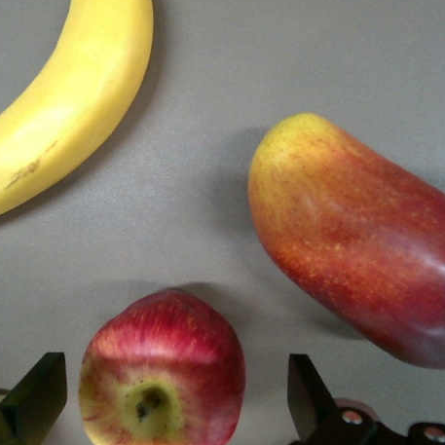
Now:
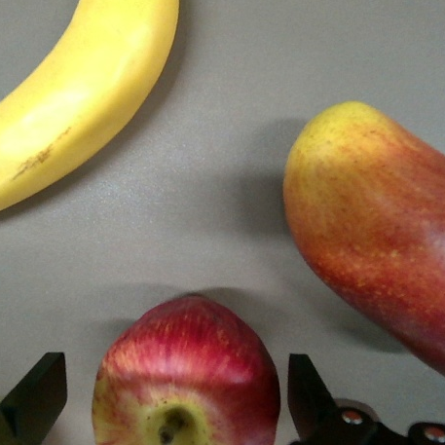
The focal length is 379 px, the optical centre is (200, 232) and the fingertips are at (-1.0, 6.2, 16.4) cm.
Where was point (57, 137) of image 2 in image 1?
[45, 150]
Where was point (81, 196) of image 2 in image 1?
[70, 201]
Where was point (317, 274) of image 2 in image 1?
[279, 267]
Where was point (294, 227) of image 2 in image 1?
[257, 225]
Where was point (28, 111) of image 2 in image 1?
[19, 127]
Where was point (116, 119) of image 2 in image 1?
[98, 132]
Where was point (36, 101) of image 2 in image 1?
[26, 119]
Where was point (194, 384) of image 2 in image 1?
[165, 364]
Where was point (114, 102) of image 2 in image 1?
[95, 118]
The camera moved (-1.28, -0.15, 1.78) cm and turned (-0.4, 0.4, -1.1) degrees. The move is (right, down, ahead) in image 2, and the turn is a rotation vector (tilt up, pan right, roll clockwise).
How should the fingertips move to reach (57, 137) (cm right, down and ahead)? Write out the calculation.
Match in image 1: (45, 150)
Lens distortion: small
With the camera's turn undone = (45, 150) rotated by (0.4, -0.4, 1.1) degrees = (43, 144)
Disparity in x = 43 - 57 = -14 px
Pixels from centre = 43 - 200 = -157 px
Depth = (focal length * move right - pixels from centre * move ahead) / disparity = (379 * (-1.28) - (-157) * 1.78) / (-14) = (-485.12 - (-279.46)) / (-14) = -205.66 / (-14) = 14.7 cm
Right of the camera = (x - centre x) * depth / focal length = (57 - 200) * 14.7 / 379 = -5.5 cm
Down from the camera = (y - centre y) * depth / focal length = (137 - 232) * 14.7 / 379 = -3.7 cm
Offset = (right, down, depth) - fingertips = (-5.5, -3.7, 14.7) - (-1.0, 6.2, 16.4) = (-4.5, -9.9, -1.7) cm
Between the fingers? no
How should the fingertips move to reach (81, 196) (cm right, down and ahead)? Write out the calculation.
Match in image 1: (70, 201)
Lens distortion: small
With the camera's turn undone = (70, 201) rotated by (0.4, -0.4, 1.1) degrees = (68, 196)
Disparity in x = 68 - 81 = -13 px
Pixels from centre = 68 - 200 = -132 px
Depth = (focal length * move right - pixels from centre * move ahead) / disparity = (379 * (-1.28) - (-132) * 1.78) / (-13) = (-485.12 - (-234.96)) / (-13) = -250.16 / (-13) = 19.2 cm
Right of the camera = (x - centre x) * depth / focal length = (81 - 200) * 19.2 / 379 = -6.0 cm
Down from the camera = (y - centre y) * depth / focal length = (196 - 232) * 19.2 / 379 = -1.8 cm
Offset = (right, down, depth) - fingertips = (-6.0, -1.8, 19.2) - (-1.0, 6.2, 16.4) = (-5.0, -8.0, 2.8) cm
Between the fingers? no
